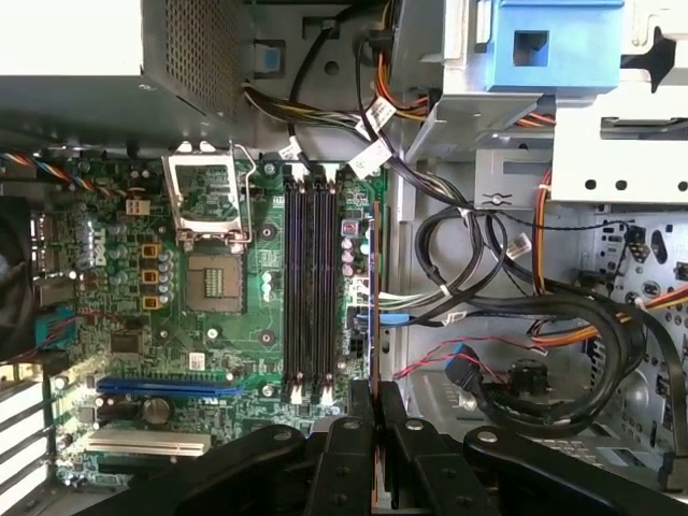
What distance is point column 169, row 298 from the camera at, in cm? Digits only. 30.1
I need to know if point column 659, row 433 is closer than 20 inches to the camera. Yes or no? yes
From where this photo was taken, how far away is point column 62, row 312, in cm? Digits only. 30.0
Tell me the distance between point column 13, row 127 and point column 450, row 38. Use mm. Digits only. 245
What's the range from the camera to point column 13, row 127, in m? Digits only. 0.239
